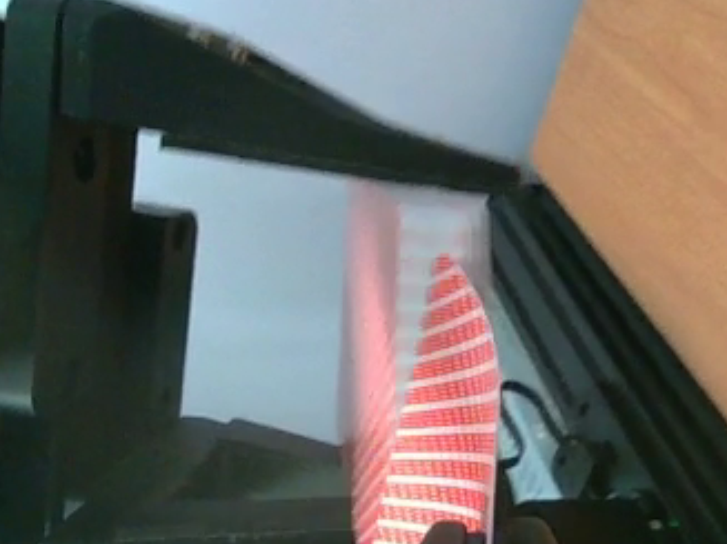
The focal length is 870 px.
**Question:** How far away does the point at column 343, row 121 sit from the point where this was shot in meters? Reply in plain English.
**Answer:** About 0.150 m.

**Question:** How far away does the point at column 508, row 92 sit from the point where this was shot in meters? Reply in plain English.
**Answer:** About 0.576 m.

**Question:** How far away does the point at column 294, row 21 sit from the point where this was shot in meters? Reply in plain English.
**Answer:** About 0.527 m.

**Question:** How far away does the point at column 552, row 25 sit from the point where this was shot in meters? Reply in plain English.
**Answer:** About 0.554 m.

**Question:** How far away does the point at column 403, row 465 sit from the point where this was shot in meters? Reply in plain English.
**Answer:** About 0.142 m.

